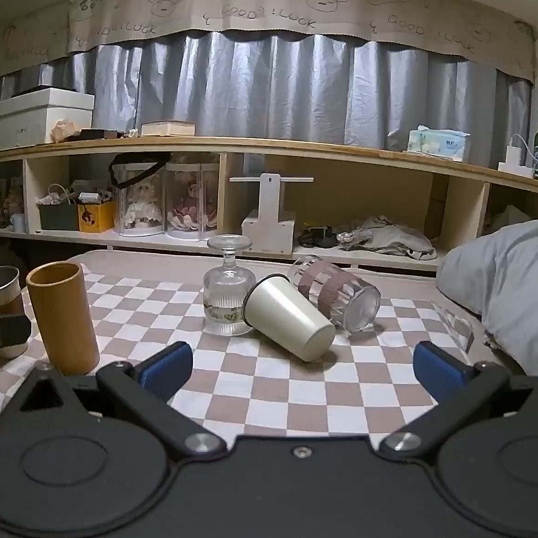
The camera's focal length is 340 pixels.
will need to grip the cream paper cup located at column 274, row 308, how wide is it
In inches, please.
Answer:
2.6 inches
The cream paper cup located at column 274, row 308 — how long is it (inches)?
Answer:
4.7 inches
I'd like the distance from the camera to the tan cup located at column 56, row 285. In inches, please.
Answer:
11.0 inches
Of the two, the checkered cloth and the cream paper cup located at column 274, row 308, which one is farther back?
Answer:
The cream paper cup
